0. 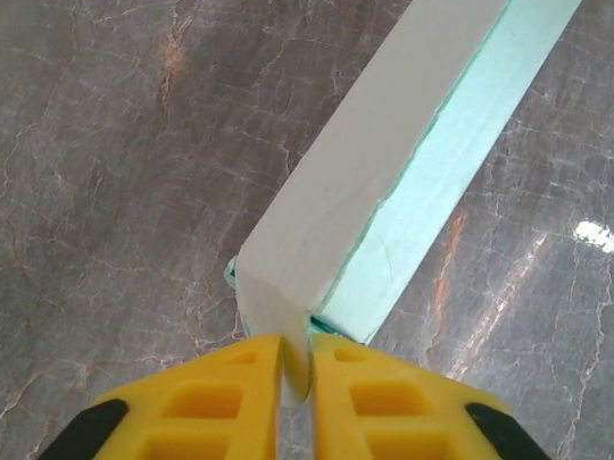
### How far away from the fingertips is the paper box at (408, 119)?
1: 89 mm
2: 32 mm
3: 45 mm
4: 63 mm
4

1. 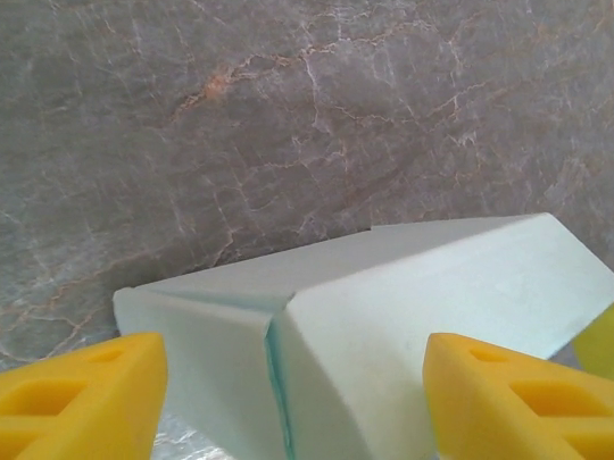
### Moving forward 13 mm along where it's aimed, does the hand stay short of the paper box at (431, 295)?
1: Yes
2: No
1

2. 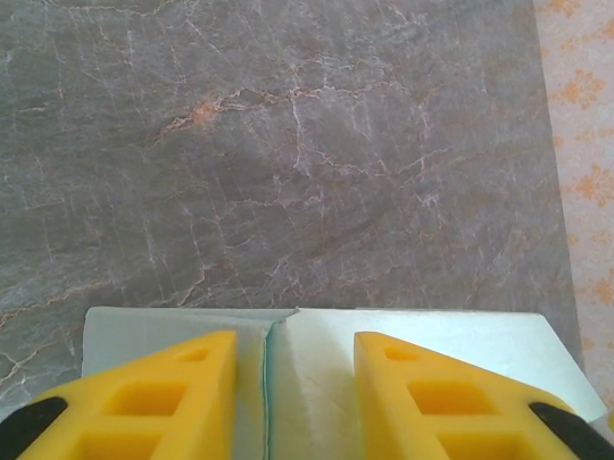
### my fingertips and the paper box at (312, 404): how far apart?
11 mm

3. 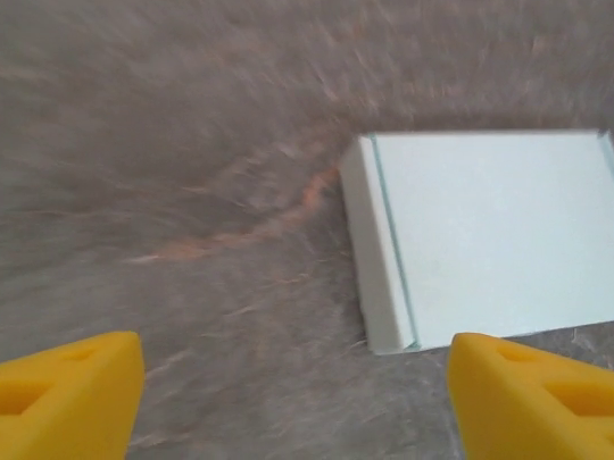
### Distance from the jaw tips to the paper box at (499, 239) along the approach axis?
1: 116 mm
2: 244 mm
1

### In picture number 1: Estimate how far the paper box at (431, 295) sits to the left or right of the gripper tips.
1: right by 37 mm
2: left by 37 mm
1

